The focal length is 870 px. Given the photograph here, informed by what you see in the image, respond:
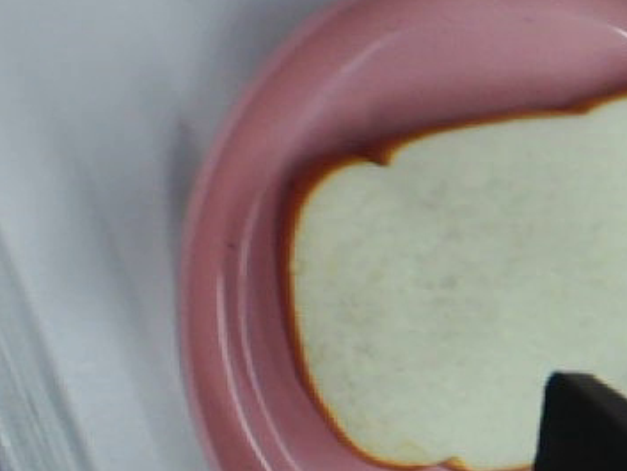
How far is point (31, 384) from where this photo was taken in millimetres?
267

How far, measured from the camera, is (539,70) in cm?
27.4

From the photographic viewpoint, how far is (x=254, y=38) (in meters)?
0.27

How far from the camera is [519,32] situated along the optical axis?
269mm

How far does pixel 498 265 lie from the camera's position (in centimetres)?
25.5

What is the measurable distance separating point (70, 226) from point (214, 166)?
54mm

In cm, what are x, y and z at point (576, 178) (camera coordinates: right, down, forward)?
(7.5, -1.6, 25.6)

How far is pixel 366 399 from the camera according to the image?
25.6 centimetres

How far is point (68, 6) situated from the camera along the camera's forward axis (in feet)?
0.86

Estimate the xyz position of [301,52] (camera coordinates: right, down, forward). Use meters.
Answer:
(-0.004, -0.052, 0.245)

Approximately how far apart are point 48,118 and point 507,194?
13.8cm

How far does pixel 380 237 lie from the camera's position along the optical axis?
25.2cm

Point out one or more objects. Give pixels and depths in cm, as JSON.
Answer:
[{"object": "pink plate", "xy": [251, 409], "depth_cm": 26.5}]

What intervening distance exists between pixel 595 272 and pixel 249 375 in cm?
10.5
